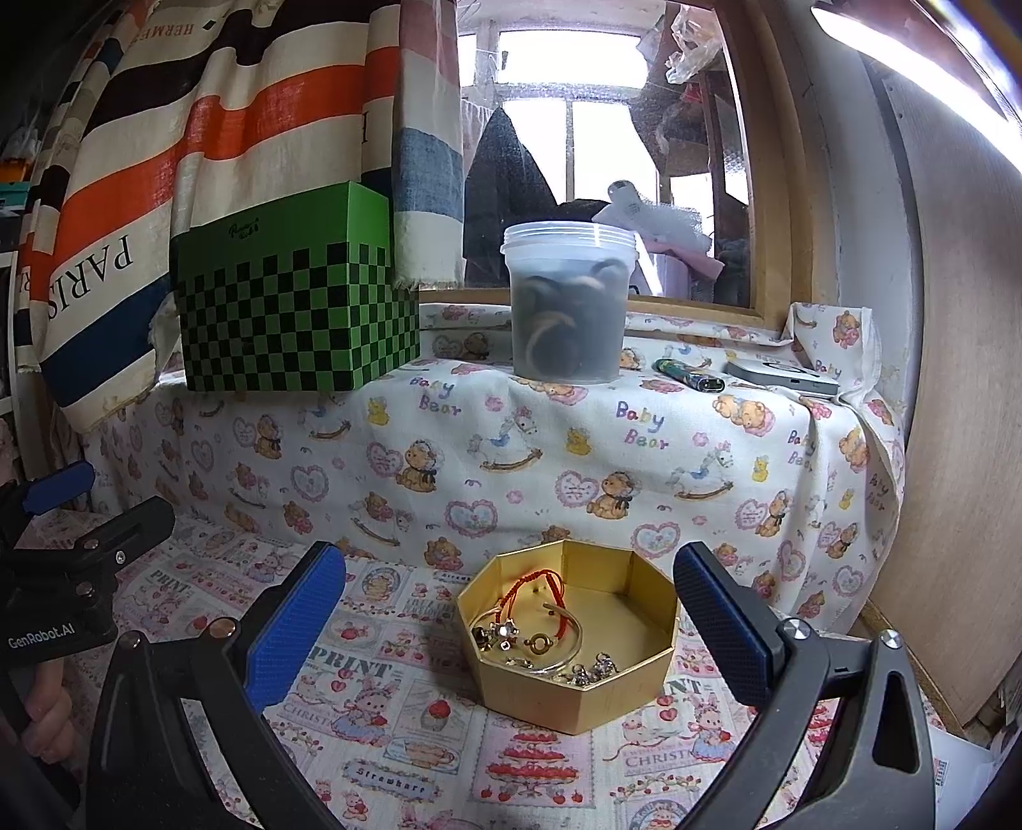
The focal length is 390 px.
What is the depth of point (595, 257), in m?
0.222
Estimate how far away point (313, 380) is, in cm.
22.7
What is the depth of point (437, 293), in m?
0.361
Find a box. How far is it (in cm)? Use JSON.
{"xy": [623, 601], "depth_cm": 24.0}
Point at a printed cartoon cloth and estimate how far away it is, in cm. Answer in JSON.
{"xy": [452, 462], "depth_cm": 25.6}
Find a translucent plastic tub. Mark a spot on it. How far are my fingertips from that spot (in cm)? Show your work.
Where the fingertips would meet: at (514, 538), depth ≈ 12.9 cm
Translucent plastic tub: at (569, 269), depth ≈ 22.6 cm
Forward = object depth − fingertip depth = 22.6 − 12.9 = 9.7 cm
Right of the fingertips ≈ 3.5 cm
Down from the fingertips ≈ -13.6 cm
Distance = √(forward² + right² + down²) = √(9.7² + 3.5² + (-13.6)²) = 17.1 cm
